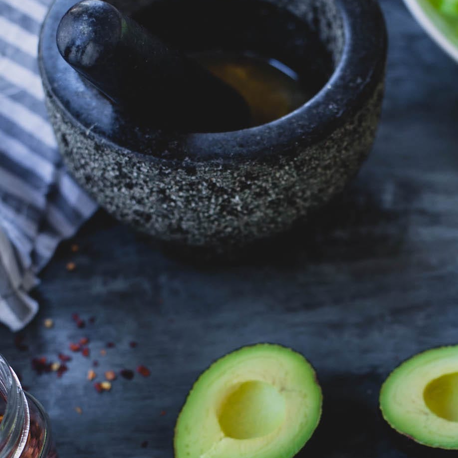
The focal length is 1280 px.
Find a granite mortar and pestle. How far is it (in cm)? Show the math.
Position in the image: (194, 113)
Edge pixels: (45, 98), (384, 64)
Span in pixels = sqrt((384 - 45)^2 + (98 - 64)^2) = 341 px
True span: about 15.0 cm
Depth = focal length * true span / span in pixels = 1280 * 15.0 / 341 = 56.3 cm
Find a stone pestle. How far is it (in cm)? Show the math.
Position in the image: (146, 72)
Edge pixels: (60, 21), (242, 128)
Span in pixels = sqrt((242 - 60)^2 + (128 - 21)^2) = 211 px
True span: about 8.7 cm
Depth = focal length * true span / span in pixels = 1280 * 8.7 / 211 = 52.8 cm
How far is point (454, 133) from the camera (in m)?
0.689
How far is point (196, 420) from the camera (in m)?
0.553
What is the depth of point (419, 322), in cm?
62.5
